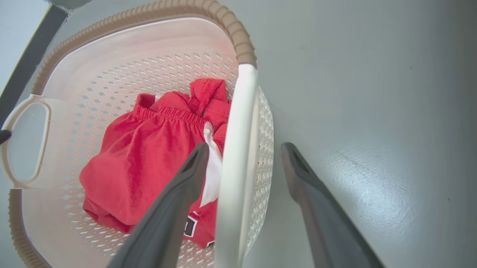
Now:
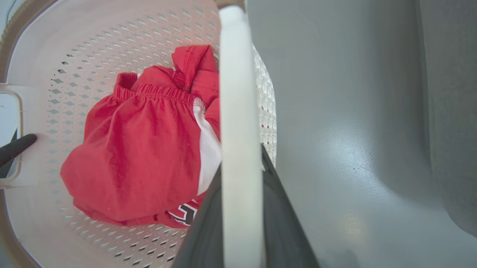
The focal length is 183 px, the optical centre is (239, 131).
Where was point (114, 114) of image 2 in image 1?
[136, 130]
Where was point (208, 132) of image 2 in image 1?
[214, 152]
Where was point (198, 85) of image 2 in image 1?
[209, 111]
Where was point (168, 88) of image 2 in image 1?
[184, 111]
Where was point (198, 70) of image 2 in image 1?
[211, 98]
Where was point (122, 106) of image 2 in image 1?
[143, 123]
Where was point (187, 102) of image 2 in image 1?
[199, 125]
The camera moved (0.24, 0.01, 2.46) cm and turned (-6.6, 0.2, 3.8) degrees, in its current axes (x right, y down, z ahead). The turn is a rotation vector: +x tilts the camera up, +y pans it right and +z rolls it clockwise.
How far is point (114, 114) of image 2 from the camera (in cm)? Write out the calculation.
In image 1: (136, 130)
Lens distortion: small
With the camera's turn undone = (136, 130) rotated by (6.6, -0.2, -3.8) degrees = (134, 116)
Disparity in x = 134 - 114 = 20 px
Pixels from centre = 134 - 239 = -105 px
Depth = (focal length * move right - pixels from centre * move ahead) / disparity = (183 * 0.24 - (-105) * 2.46) / 20 = (43.92 - (-258.3)) / 20 = 302.22 / 20 = 15.1 cm
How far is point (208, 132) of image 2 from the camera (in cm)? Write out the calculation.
In image 1: (214, 152)
Lens distortion: small
With the camera's turn undone = (214, 152) rotated by (6.6, -0.2, -3.8) degrees = (214, 132)
Disparity in x = 214 - 208 = 6 px, too small to triangulate
Depth ≈ 15.9 cm
